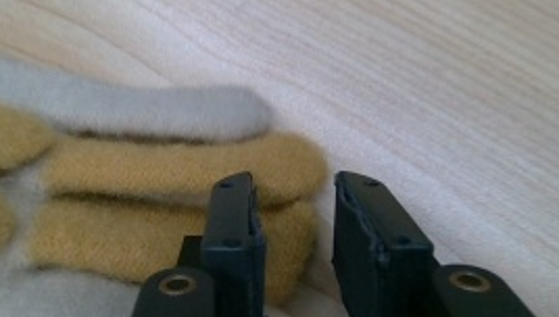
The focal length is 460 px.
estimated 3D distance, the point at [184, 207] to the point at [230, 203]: 2.0 cm
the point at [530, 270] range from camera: 11.7 cm
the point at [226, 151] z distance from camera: 10.0 cm
